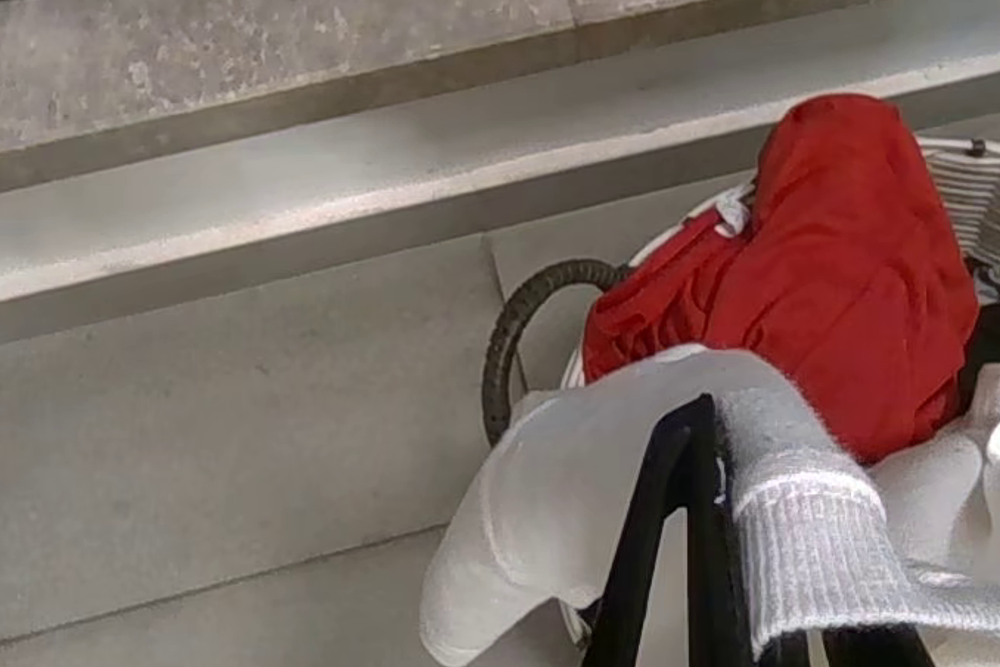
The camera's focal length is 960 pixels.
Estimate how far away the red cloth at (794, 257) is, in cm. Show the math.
Real span ≈ 15.3 cm
Edge pixels: (685, 224), (976, 314)
Span in the image = √((976 − 685)² + (314 − 224)²) = 305 px
Distance from the camera = focal length × real span / span in the image = 960 × 15.3 / 305 = 48.2 cm
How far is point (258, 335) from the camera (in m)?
0.803
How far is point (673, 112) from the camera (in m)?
0.741
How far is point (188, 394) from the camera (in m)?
0.790
